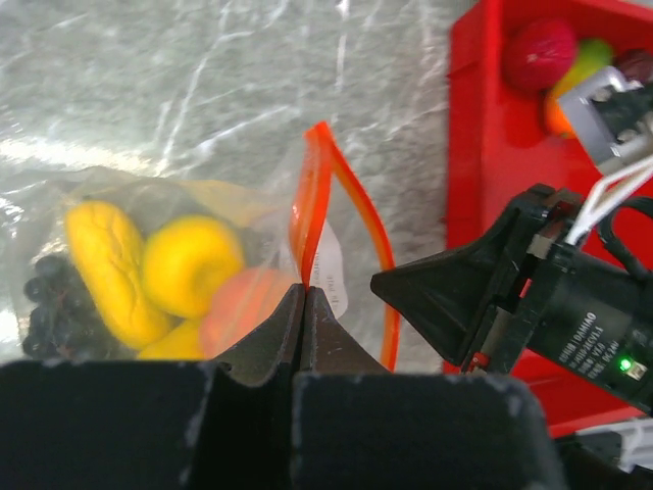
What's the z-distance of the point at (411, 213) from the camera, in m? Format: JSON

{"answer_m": 0.410}

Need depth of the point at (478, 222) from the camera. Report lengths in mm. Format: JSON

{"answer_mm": 360}

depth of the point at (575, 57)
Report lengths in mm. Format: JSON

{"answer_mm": 415}

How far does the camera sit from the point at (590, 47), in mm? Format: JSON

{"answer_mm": 421}

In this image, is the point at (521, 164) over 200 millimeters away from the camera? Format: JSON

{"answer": true}

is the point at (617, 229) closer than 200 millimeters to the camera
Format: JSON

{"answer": false}

